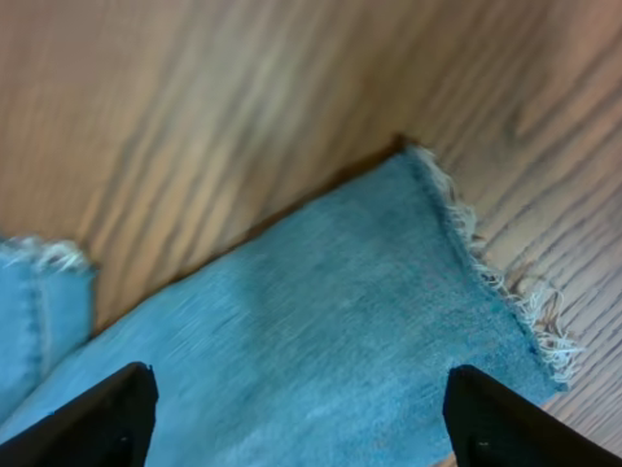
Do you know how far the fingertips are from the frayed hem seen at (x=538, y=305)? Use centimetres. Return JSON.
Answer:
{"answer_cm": 12.3}
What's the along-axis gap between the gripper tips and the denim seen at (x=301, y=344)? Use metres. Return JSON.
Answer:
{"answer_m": 0.077}
